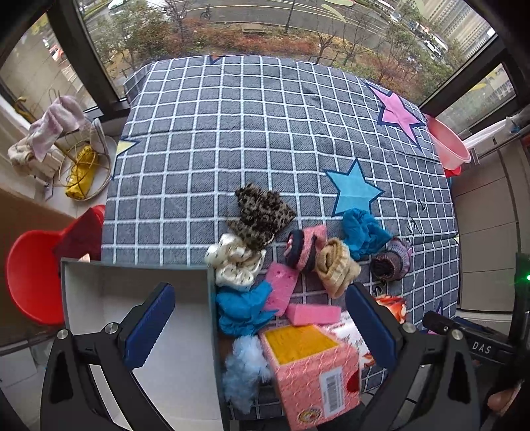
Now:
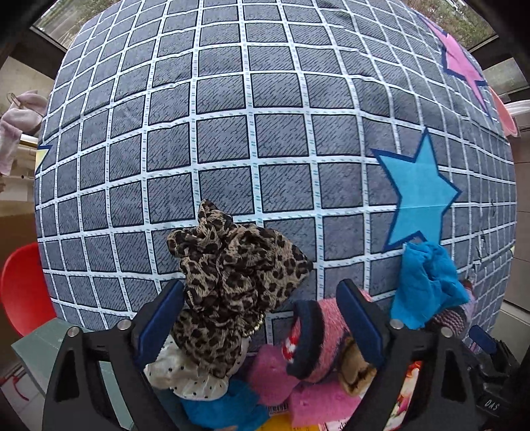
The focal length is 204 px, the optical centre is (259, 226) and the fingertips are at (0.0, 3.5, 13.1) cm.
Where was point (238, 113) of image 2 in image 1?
[263, 149]
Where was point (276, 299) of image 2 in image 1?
[280, 224]
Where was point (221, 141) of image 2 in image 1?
[255, 160]
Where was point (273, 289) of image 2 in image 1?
[279, 218]
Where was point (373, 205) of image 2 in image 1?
[324, 193]
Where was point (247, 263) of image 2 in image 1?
[269, 202]
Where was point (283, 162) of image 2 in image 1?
[281, 172]
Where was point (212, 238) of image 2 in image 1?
[256, 191]
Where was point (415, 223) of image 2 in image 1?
[351, 204]
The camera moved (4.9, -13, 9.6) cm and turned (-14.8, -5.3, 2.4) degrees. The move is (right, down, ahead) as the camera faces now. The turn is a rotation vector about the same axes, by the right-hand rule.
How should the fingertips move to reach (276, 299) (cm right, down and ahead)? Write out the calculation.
Same point in image 1: (280, 224)
Lens distortion: small
With the camera's turn undone = (280, 224) rotated by (14.8, 5.3, -2.4) degrees = (299, 168)
Parallax in y = 168 - 299 = -131 px
Pixels from centre = 168 - 226 = -58 px
Depth = (focal length * move down - pixels from centre * move ahead) / parallax = (204 * (-13) - (-58) * 9.6) / (-131) = (-2652 - (-556.8)) / (-131) = -2095.2 / (-131) = 16.0 cm
Right of the camera ≈ 1.4 cm
Down from the camera ≈ 6.0 cm
From the fingertips = (right, down, depth) - fingertips = (1.4, 6.0, 16.0) - (0.0, 3.5, 13.1) = (1.4, 2.5, 2.9) cm
Between the fingers? no
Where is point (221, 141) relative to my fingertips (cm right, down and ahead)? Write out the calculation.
Same point in image 1: (255, 160)
Lens distortion: small
With the camera's turn undone = (255, 160) rotated by (14.8, 5.3, -2.4) degrees = (270, 95)
Parallax in x = 270 - 221 = 49 px
Pixels from centre = 270 - 259 = 11 px
Depth = (focal length * move right - pixels from centre * move ahead) / parallax = (204 * 4.9 - 11 * 9.6) / 49 = (999.6 - 105.6) / 49 = 894 / 49 = 18.2 cm
Right of the camera ≈ -3.7 cm
Down from the camera ≈ -8.2 cm
From the fingertips = (right, down, depth) - fingertips = (-3.7, -8.2, 18.2) - (0.0, 3.5, 13.1) = (-3.7, -11.7, 5.1) cm
Between the fingers? no
